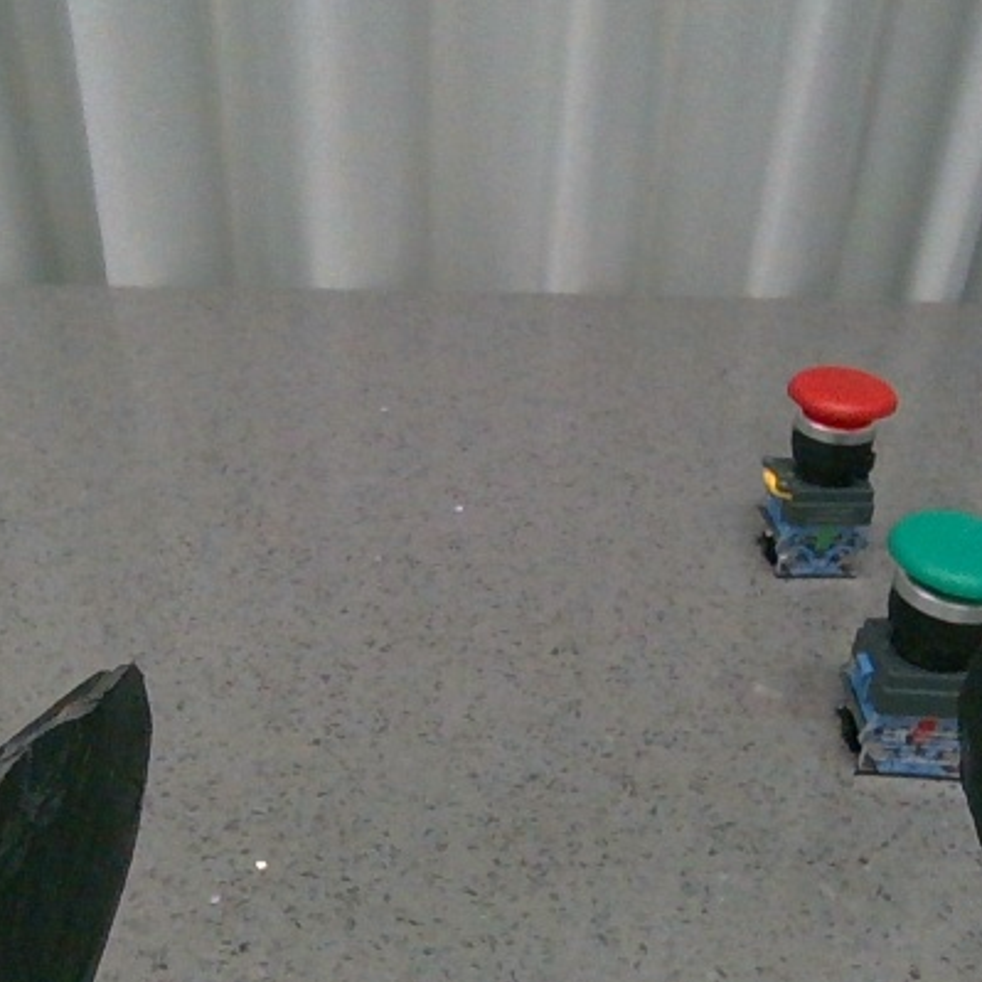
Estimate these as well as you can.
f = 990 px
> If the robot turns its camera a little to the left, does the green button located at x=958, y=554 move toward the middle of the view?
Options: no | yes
no
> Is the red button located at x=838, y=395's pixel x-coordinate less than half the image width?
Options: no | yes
no
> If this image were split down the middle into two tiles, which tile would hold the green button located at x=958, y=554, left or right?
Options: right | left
right
